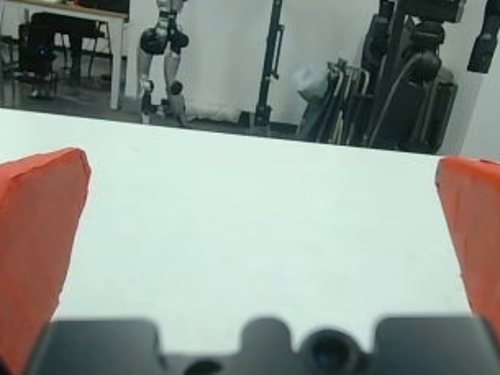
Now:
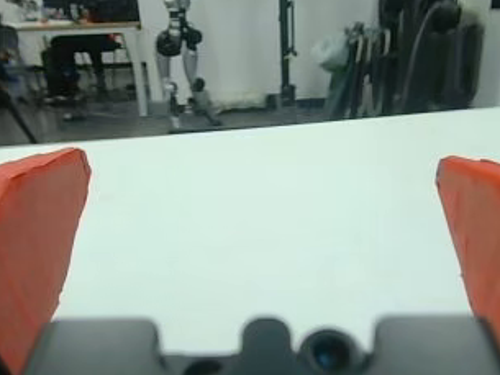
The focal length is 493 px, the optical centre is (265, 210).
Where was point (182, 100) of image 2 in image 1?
[156, 100]
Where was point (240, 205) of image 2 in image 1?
[202, 203]
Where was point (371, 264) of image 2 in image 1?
[326, 280]
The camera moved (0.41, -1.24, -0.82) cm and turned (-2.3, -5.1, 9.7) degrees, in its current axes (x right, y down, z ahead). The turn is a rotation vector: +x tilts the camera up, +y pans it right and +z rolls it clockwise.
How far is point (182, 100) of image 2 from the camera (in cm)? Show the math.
In image 1: (156, 100)
Lens distortion: small
With the camera's turn undone = (156, 100) rotated by (2.3, 5.1, -9.7) degrees = (182, 97)
Parallax in y = 97 − 100 = -3 px, too small to triangulate
Estimated depth ≈ 300.6 cm
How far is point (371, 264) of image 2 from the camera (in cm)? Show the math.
In image 1: (326, 280)
Lens distortion: small
With the camera's turn undone = (326, 280) rotated by (2.3, 5.1, -9.7) degrees = (380, 246)
Parallax in y = 246 − 264 = -18 px
Pixels from centre = 246 − 210 = 36 px
Depth = (focal length × move down − pixels from centre × move ahead) ÷ parallax = (493 × (-1.24) − 36 × (-0.82)) ÷ (-18) = (-611.32 − (-29.52)) ÷ (-18) = -581.8 ÷ (-18) = 32.3 cm
